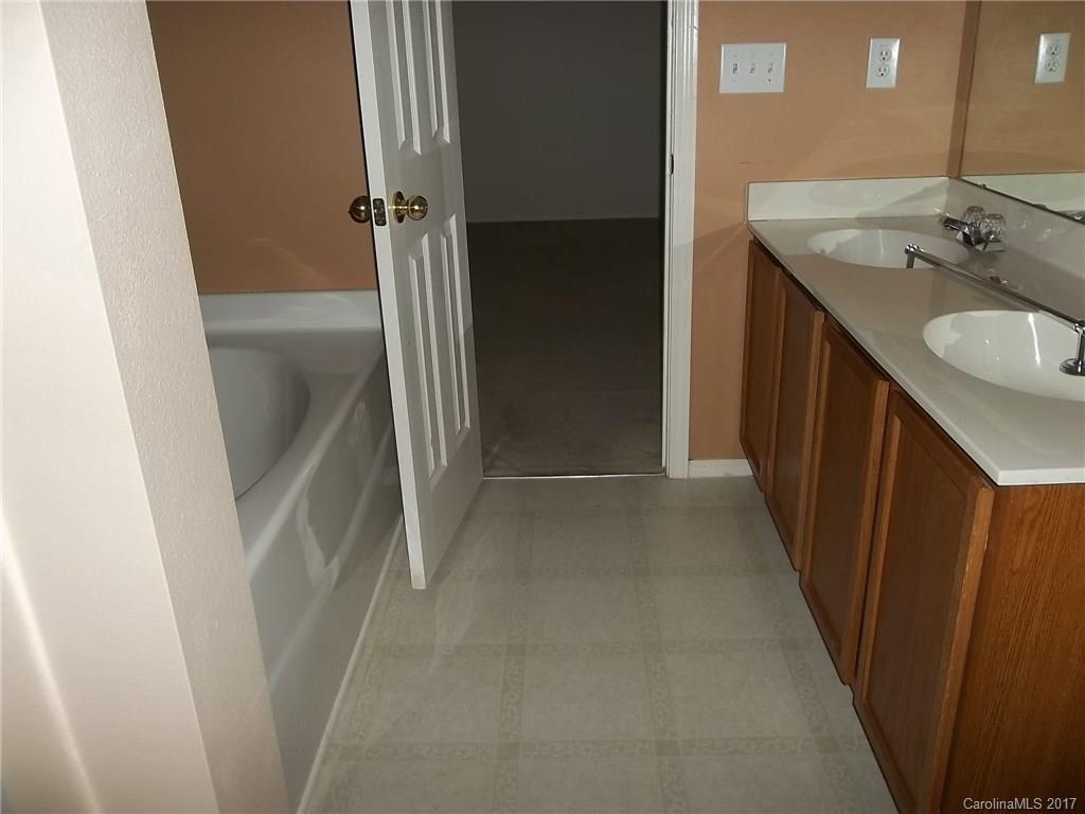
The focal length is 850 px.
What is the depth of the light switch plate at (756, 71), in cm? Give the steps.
Edge pixels: (719, 68), (785, 68)
Real size ≈ 16.9 cm
Size in the image = 785 - 719 = 66 px
Distance = focal length * real size / size in the image = 850 * 16.9 / 66 = 217.7 cm
